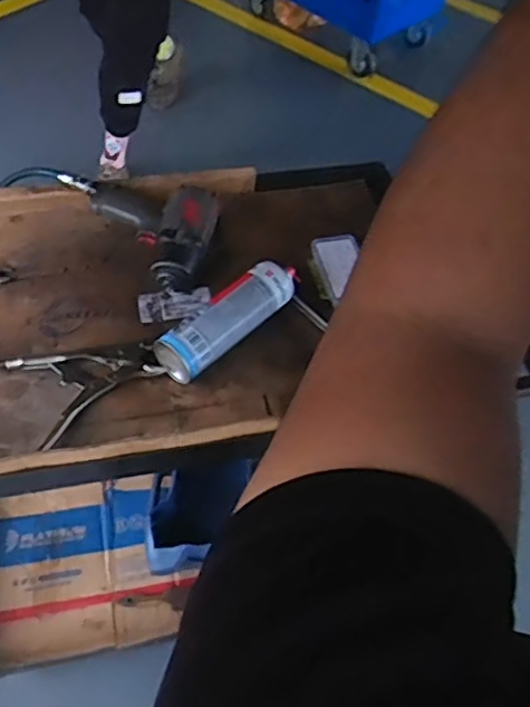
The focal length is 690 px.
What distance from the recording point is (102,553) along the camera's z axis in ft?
4.957

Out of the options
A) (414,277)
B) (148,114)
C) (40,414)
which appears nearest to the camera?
(414,277)

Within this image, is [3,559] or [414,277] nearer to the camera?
[414,277]

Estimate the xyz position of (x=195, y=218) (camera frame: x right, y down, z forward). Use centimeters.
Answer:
(-10.0, -19.6, 98.2)

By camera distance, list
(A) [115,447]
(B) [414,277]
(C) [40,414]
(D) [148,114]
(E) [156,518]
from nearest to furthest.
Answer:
(B) [414,277]
(A) [115,447]
(C) [40,414]
(E) [156,518]
(D) [148,114]

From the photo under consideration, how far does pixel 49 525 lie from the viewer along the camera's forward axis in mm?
1537

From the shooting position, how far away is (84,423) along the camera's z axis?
830 millimetres

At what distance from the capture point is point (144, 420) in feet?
2.737

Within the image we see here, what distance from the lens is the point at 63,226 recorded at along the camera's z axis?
100.4cm

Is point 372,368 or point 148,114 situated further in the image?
point 148,114

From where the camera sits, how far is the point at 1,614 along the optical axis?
4.583 feet

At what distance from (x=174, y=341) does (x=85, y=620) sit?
0.831m

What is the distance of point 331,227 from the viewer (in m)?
1.104

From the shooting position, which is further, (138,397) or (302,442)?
(138,397)

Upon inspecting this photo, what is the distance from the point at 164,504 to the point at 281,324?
656 mm

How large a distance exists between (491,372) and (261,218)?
83.4 centimetres

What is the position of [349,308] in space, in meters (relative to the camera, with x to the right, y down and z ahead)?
(0.036, -0.019, 0.291)

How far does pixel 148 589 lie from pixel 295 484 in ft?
4.458

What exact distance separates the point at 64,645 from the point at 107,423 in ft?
2.370

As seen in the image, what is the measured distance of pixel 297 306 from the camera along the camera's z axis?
0.949 meters

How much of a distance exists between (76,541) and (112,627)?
0.713ft

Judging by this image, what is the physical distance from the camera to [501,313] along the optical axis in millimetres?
296

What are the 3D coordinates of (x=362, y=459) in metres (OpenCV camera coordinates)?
(0.033, 0.036, 0.241)
